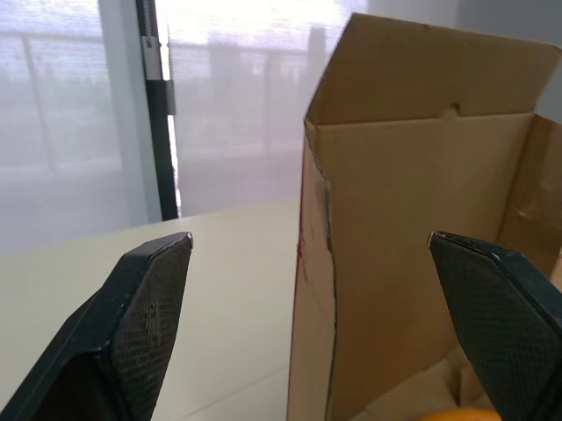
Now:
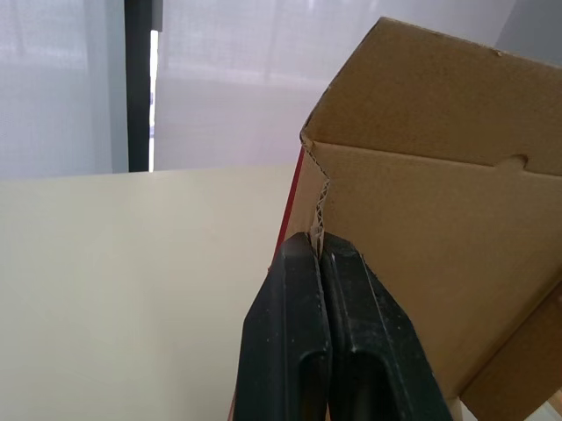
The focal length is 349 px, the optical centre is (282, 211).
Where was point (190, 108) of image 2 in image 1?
[210, 167]
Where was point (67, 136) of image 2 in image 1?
[110, 207]
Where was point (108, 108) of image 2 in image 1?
[142, 177]
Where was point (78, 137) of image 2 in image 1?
[119, 206]
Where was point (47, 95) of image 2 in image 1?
[93, 174]
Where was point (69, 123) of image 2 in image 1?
[111, 195]
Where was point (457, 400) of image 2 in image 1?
hidden
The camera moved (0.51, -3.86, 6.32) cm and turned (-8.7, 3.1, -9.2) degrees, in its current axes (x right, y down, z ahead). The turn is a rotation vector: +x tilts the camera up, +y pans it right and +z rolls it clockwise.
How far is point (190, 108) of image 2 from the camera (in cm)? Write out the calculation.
Same point in image 1: (210, 167)
Lens distortion: small
With the camera's turn undone = (210, 167) rotated by (8.7, -3.1, 9.2) degrees = (200, 98)
Disparity in x = 200 − 190 = 10 px
Pixels from centre = 200 − 282 = -82 px
Depth = (focal length × move right − pixels from centre × move ahead) / disparity = (349 × 0.51 − (-82) × 6.32) / 10 = (177.99 − (-518.24)) / 10 = 696.23 / 10 = 69.6 cm
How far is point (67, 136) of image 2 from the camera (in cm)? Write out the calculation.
Same point in image 1: (110, 207)
Lens distortion: small
With the camera's turn undone = (110, 207) rotated by (8.7, -3.1, 9.2) degrees = (90, 122)
Disparity in x = 90 − 67 = 23 px
Pixels from centre = 90 − 282 = -192 px
Depth = (focal length × move right − pixels from centre × move ahead) / disparity = (349 × 0.51 − (-192) × 6.32) / 23 = (177.99 − (-1213.44)) / 23 = 1391.43 / 23 = 60.5 cm
